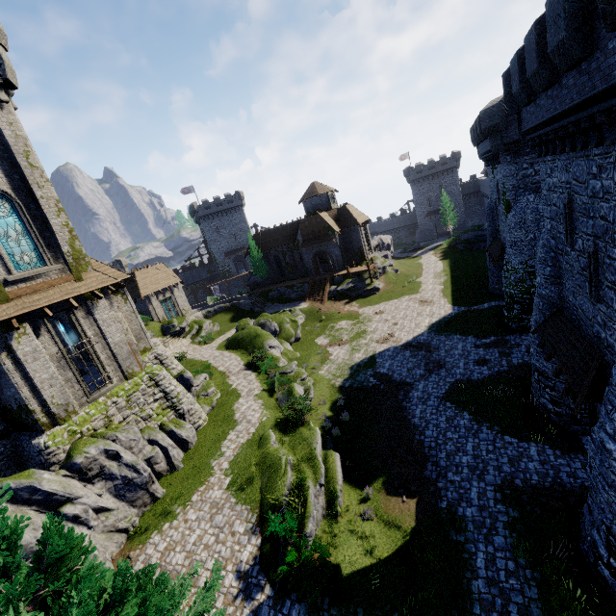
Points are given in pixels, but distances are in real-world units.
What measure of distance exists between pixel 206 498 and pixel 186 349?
22.7 meters

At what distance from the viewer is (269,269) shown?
183 ft

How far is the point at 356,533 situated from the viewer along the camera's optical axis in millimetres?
13078

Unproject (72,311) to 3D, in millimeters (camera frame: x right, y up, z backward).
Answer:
(-12607, -180, -16500)

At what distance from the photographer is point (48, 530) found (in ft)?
19.0

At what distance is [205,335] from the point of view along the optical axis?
37.5m

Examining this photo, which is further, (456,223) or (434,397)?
(456,223)

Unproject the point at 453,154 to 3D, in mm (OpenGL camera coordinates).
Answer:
(31010, 32648, -65500)

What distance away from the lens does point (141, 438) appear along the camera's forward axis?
16984 millimetres

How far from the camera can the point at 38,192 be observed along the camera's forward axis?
15508 mm

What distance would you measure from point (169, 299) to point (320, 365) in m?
26.5

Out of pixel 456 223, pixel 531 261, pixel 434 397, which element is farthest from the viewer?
pixel 456 223

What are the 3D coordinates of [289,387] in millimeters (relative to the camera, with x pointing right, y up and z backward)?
(-1339, -5664, -21969)

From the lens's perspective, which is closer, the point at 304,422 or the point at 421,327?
the point at 304,422

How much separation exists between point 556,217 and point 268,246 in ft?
148

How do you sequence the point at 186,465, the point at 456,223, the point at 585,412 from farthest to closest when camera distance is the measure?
1. the point at 456,223
2. the point at 186,465
3. the point at 585,412

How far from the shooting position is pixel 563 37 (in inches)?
291

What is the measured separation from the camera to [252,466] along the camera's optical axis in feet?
52.9

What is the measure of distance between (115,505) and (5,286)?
11.4m

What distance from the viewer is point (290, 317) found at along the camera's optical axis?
128ft

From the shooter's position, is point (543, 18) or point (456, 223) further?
point (456, 223)

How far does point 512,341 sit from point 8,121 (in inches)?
1356

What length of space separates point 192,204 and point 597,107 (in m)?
67.0
